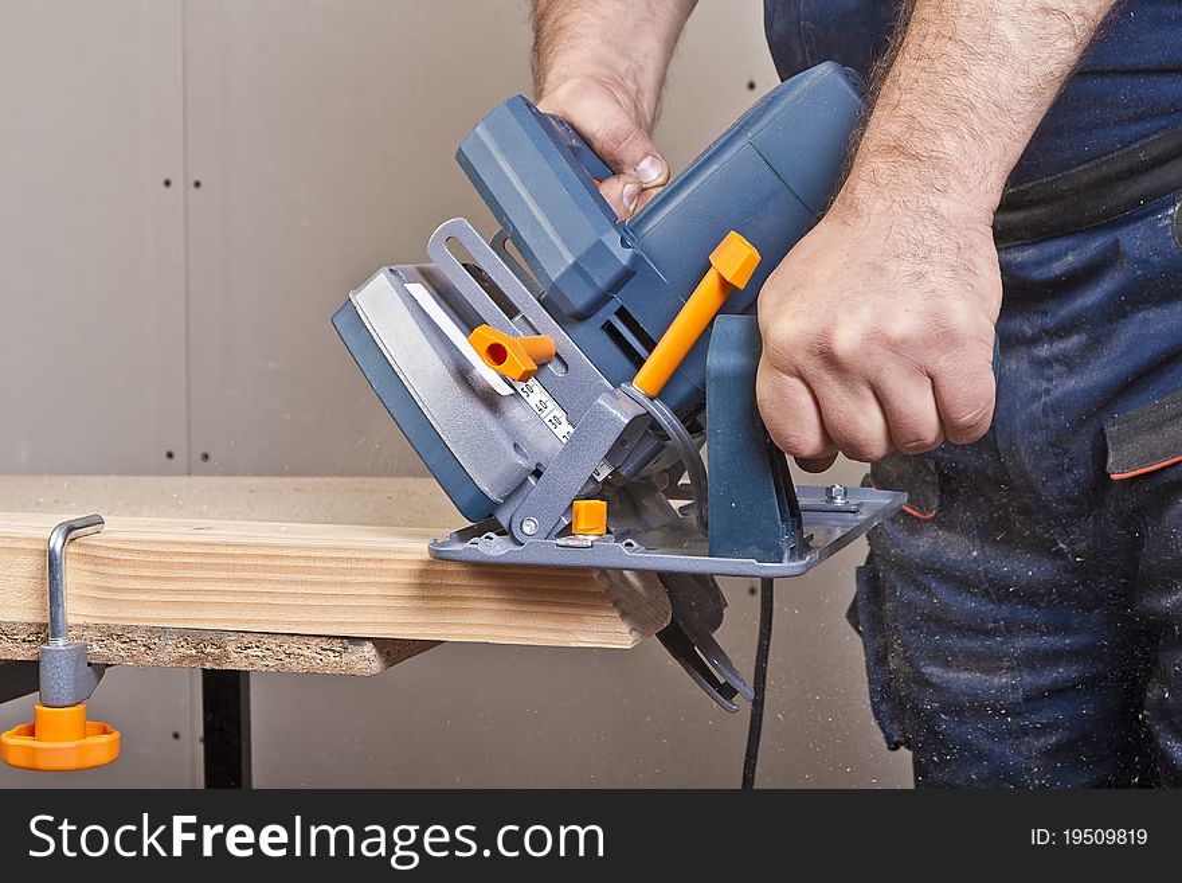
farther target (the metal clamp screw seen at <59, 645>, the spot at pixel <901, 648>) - The spot at pixel <901, 648>.
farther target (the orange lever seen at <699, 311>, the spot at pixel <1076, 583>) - The spot at pixel <1076, 583>.
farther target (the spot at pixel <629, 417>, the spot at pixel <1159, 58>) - The spot at pixel <1159, 58>.
